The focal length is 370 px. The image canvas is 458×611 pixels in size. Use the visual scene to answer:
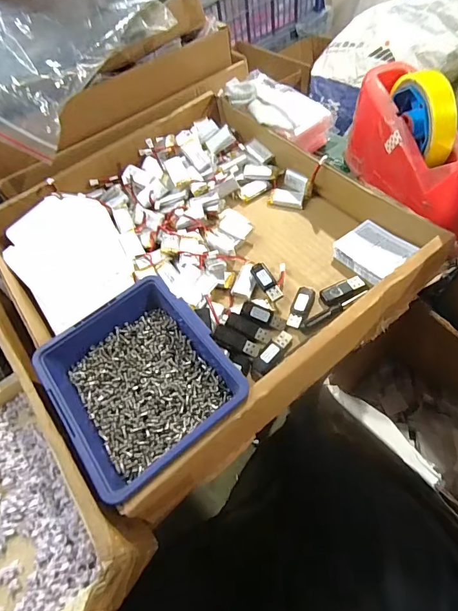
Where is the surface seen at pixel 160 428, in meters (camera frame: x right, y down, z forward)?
(-0.053, 0.096, 0.299)

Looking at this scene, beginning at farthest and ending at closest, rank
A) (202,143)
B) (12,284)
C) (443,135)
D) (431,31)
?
(431,31)
(202,143)
(12,284)
(443,135)

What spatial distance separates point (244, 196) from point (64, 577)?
0.394m

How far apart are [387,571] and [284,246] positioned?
0.365 metres

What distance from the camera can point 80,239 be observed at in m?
0.426

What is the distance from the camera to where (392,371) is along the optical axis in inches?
38.98

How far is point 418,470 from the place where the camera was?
2.013 feet

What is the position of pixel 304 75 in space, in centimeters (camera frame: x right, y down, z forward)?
(23.7, -71.9, 112.9)

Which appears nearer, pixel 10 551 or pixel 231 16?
pixel 10 551

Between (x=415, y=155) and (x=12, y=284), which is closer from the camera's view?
(x=415, y=155)

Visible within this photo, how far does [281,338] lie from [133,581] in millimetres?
210

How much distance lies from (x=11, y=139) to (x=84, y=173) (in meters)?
0.085

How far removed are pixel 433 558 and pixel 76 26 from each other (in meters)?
0.728

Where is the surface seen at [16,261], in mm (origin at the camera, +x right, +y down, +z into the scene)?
(-228, -48, 407)

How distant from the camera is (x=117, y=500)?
253mm

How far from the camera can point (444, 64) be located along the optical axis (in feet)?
3.150

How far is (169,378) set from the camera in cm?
31.9

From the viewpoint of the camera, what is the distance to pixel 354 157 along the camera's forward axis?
44.0cm

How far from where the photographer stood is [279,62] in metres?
1.154

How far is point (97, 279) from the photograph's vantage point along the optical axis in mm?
393

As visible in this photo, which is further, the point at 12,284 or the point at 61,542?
the point at 12,284

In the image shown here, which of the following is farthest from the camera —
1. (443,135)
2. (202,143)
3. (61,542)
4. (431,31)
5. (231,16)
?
(231,16)

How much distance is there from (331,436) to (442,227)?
434mm
